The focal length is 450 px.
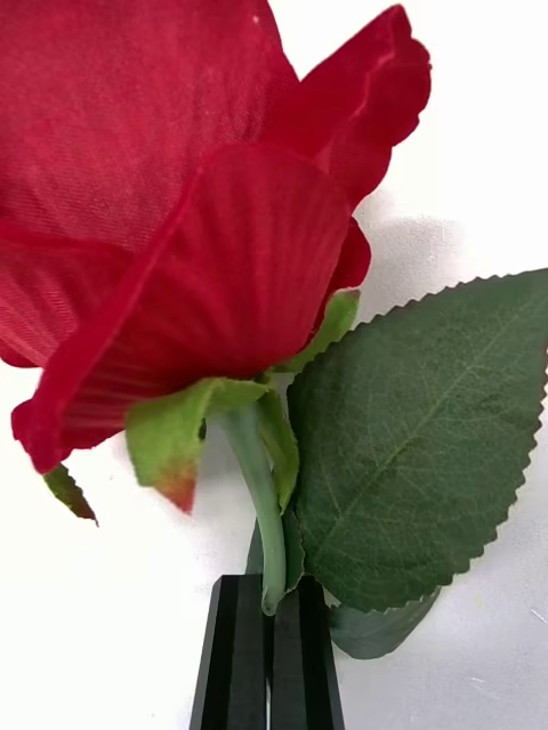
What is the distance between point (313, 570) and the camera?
0.089m

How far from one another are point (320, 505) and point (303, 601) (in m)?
0.022

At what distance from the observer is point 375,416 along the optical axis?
3.17 inches

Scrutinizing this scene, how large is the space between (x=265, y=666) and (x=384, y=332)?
6.3 cm

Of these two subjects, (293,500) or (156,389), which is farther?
(293,500)

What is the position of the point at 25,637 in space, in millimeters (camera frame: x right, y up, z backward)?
(-68, -75, -122)

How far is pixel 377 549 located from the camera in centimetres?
8.2

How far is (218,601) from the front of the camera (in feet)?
0.301

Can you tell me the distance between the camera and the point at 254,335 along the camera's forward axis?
0.212ft

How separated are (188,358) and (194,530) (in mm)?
72

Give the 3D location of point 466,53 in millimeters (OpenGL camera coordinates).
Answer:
(47, 75, -106)

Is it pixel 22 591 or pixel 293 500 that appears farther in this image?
pixel 22 591

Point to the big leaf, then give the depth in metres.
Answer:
(421,446), 0.078 metres

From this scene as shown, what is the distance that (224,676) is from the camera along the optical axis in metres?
0.079

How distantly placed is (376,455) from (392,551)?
0.059ft

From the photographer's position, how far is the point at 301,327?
71 millimetres

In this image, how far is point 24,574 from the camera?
122 mm
